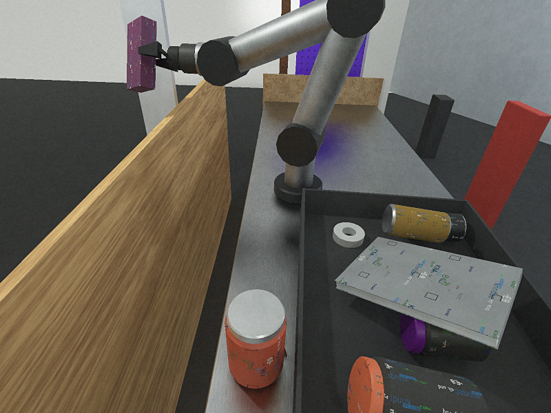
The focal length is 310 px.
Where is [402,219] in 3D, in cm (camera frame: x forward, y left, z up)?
(62.9, -25.7, -2.6)

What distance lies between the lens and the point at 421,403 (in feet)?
1.131

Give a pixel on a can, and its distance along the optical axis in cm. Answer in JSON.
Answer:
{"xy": [416, 224], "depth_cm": 62.9}

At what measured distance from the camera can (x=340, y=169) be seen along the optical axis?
1033mm

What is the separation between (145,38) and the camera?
0.793 m

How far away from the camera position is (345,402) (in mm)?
434

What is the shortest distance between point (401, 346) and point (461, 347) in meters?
0.088

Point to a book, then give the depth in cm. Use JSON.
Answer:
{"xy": [436, 288], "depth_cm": 48.9}

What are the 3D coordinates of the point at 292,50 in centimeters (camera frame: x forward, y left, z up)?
(70.9, -3.8, 35.5)

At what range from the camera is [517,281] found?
46.8 cm

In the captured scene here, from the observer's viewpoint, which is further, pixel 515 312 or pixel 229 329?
pixel 515 312

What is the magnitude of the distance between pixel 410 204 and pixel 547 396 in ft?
1.405

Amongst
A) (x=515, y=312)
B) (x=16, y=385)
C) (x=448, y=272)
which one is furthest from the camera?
(x=515, y=312)

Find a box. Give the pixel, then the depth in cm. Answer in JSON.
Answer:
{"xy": [138, 61], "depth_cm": 80.2}

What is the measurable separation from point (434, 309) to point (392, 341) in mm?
104

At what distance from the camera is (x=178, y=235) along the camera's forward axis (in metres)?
0.963

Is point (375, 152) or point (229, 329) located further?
point (375, 152)

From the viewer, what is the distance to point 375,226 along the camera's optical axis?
0.773 metres

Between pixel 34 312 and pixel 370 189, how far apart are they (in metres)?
0.816

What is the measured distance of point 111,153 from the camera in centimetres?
258.7
